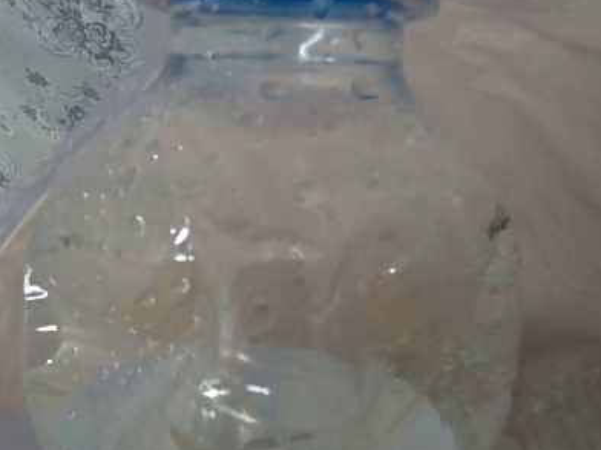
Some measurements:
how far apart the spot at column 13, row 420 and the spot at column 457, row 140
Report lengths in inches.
Approximately 6.6 inches.
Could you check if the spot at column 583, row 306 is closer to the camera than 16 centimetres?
No.
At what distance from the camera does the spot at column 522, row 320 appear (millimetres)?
Approximately 277 millimetres.
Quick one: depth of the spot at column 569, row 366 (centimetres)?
Approximately 28.2 centimetres.
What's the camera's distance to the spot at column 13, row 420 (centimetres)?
Approximately 16.5 centimetres.
